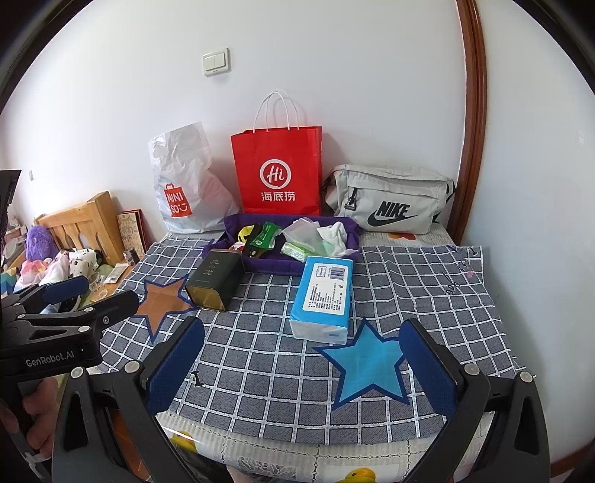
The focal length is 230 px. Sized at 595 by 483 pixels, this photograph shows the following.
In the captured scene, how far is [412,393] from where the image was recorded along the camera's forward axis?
0.264 meters

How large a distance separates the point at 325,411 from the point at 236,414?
125mm

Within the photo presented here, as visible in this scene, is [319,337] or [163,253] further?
[163,253]

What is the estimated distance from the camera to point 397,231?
61.0 centimetres

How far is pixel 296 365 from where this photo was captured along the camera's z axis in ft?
1.054

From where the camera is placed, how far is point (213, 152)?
2.209ft

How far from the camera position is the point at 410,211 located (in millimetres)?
571

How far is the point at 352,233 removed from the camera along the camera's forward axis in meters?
0.558

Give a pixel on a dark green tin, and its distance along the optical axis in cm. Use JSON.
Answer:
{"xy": [216, 279], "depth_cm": 39.9}

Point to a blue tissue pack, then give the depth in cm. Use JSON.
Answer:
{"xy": [324, 297], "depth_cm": 36.4}

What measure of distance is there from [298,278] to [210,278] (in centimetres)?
18.3

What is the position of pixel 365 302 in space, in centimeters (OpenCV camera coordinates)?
(12.1, 9.4, 42.2)

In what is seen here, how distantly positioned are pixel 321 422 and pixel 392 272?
0.340 metres

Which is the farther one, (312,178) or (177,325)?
(312,178)

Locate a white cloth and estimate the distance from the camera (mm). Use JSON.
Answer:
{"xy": [337, 232], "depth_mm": 533}

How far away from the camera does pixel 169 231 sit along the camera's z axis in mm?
667

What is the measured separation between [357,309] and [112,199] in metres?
1.142

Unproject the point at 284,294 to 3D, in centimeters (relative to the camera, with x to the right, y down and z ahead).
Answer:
(-3.6, 8.2, 45.1)

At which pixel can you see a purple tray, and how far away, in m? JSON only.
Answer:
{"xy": [268, 264], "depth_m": 0.483}

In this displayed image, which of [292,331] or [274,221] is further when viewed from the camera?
[274,221]

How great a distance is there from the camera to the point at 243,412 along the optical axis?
26.0cm
